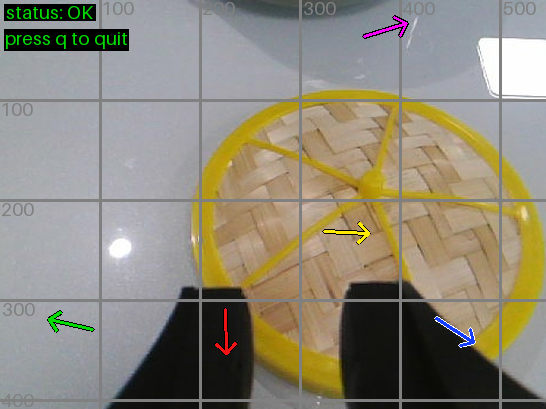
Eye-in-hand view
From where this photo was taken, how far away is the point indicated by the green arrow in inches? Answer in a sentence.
That's 13.3 in.
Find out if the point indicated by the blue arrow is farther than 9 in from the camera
Yes
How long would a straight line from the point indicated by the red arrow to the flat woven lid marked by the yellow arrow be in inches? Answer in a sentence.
It's about 9.8 in.
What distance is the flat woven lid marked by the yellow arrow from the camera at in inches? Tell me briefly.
Maybe 13.0 in.
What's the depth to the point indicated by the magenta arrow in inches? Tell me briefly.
Looks like 19.7 in.
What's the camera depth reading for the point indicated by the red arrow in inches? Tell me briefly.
Somewhere near 3.6 in.
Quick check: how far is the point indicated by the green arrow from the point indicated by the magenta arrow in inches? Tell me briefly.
14.6 in or so.
